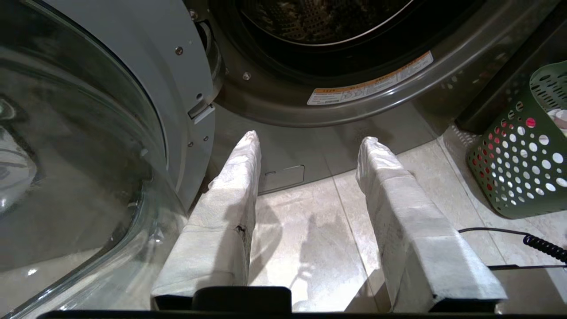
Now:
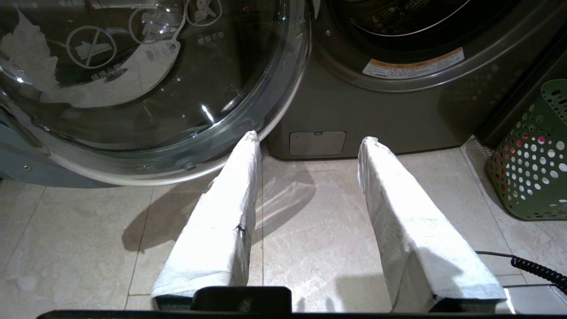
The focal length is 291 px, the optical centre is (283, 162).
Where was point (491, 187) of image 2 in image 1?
[476, 183]
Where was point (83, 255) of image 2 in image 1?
out of view
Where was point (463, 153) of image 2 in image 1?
[441, 146]
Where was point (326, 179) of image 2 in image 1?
[292, 213]
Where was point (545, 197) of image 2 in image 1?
[540, 205]
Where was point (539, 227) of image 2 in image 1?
[530, 223]
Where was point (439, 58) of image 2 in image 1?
[403, 67]
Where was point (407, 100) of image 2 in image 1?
[369, 121]
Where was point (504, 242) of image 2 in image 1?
[496, 250]
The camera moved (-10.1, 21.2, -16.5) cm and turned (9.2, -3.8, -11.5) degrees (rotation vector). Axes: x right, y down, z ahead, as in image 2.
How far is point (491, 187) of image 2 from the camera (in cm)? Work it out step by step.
Match in image 1: (476, 183)
Lens distortion: small
Corrected for the turn = (476, 183) rotated by (-9.2, 3.8, 11.5) degrees = (499, 277)
Shift in y = 277 - 187 = 90 px
Pixels from centre = 277 - 162 = 115 px
Depth = (focal length · move down - pixels from centre · move ahead) / shift = (291 · 21.2 - 115 · (-16.5)) / 90 = (6169.2 - (-1897.5)) / 90 = 8066.7 / 90 = 89.6 cm
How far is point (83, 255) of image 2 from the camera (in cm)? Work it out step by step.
Match in image 1: out of view, so can't triangulate
Estimated depth ≈ 78.7 cm
